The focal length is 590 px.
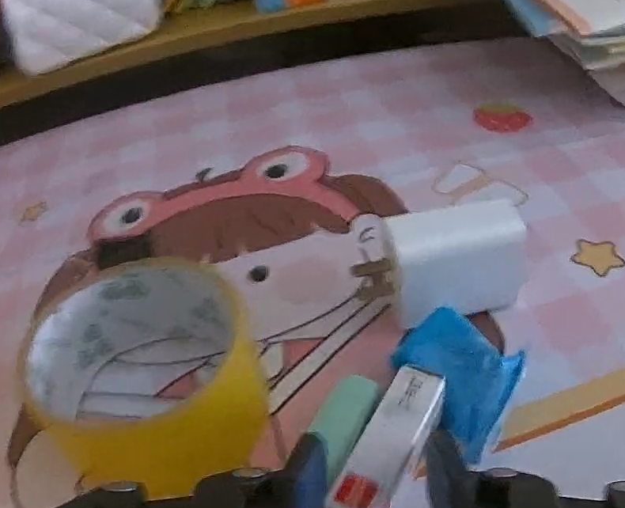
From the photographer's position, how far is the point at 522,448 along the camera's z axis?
18.3 cm

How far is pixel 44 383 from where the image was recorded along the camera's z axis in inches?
7.71

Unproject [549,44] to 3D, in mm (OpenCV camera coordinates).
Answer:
(191, -178, 441)

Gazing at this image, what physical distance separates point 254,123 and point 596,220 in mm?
227

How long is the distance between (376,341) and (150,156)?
0.729 ft

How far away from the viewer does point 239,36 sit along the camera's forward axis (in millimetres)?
455

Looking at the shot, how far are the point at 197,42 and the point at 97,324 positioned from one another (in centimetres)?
29.7

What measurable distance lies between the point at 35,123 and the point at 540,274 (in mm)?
434

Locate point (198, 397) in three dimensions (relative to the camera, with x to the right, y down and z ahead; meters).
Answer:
(-0.035, 0.043, 0.172)

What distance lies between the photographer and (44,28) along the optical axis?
1.359 ft

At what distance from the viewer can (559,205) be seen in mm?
280

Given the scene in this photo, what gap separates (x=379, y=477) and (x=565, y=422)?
0.258ft

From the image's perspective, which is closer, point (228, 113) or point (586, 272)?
point (586, 272)

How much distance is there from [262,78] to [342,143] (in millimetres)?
131

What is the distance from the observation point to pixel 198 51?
0.482 m

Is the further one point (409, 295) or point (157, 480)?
point (409, 295)

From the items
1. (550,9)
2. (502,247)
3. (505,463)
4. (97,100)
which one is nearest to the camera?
(505,463)

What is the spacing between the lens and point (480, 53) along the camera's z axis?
433 millimetres

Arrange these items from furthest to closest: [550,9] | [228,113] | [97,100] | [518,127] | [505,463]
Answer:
[97,100] → [228,113] → [518,127] → [550,9] → [505,463]

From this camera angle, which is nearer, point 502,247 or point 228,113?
point 502,247

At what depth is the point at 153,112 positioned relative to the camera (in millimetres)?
432

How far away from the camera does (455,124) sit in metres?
0.353

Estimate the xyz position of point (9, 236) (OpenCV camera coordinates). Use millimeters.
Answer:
(-190, -14, 336)
